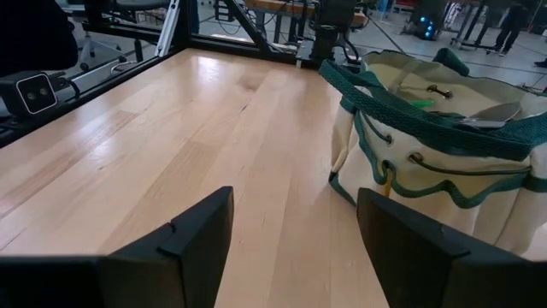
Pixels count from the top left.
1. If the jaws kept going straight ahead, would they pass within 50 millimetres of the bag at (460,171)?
no
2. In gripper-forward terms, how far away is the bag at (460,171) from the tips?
7.1 centimetres
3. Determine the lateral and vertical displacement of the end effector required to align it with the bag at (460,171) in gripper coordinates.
right 11.4 centimetres; down 2.0 centimetres
